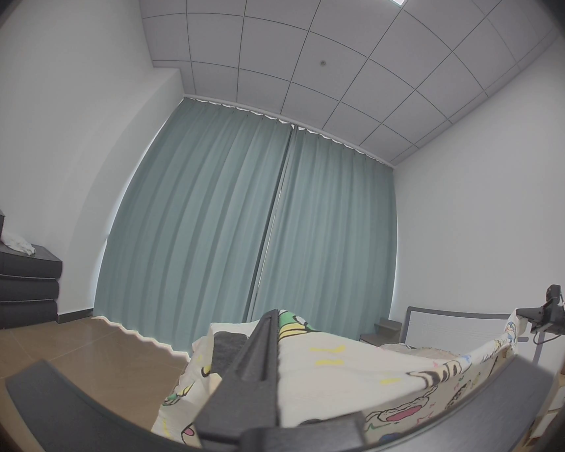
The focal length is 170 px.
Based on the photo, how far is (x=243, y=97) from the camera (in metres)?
1.844

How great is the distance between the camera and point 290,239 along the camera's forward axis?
170.1cm

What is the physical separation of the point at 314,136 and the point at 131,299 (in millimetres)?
2854

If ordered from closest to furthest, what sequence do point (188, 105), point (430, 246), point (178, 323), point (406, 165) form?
point (178, 323) → point (430, 246) → point (188, 105) → point (406, 165)

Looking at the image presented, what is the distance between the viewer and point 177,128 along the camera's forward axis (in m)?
1.693

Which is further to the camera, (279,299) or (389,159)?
(389,159)

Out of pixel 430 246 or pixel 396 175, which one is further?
pixel 396 175

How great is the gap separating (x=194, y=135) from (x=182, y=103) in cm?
69.5

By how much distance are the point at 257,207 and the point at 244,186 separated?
0.267 m

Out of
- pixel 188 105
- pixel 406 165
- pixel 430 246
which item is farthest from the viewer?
pixel 406 165

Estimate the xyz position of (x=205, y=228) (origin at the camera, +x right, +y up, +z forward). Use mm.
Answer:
(-729, -29, 1532)

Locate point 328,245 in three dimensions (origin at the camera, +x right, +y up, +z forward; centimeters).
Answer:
(49.9, -20.9, 179.3)

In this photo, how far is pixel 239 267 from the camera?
1.520 meters

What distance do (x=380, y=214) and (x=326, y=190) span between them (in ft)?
2.822

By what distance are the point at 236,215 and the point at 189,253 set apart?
583 mm

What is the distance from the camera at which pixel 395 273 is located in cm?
196.6

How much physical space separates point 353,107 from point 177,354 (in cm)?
321.6

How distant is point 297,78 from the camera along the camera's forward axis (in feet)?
4.892

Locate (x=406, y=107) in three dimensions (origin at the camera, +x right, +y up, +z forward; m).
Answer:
(1.417, 1.342, 1.423)

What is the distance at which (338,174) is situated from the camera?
2078mm

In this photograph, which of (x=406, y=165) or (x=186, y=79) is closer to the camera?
(x=186, y=79)

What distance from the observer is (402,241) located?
198.3 cm

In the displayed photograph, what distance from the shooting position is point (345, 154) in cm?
221.1
